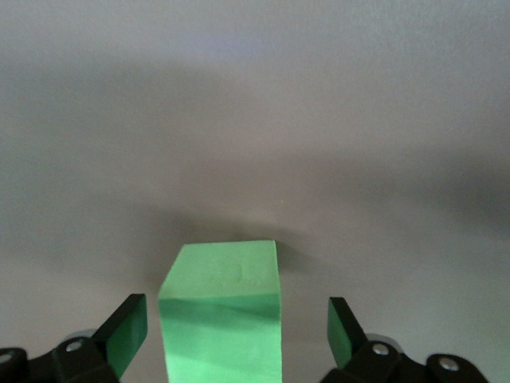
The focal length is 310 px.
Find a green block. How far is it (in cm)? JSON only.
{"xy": [220, 297], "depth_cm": 13.9}
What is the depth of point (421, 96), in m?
0.156
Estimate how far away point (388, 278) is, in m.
0.205
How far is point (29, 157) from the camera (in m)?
0.185
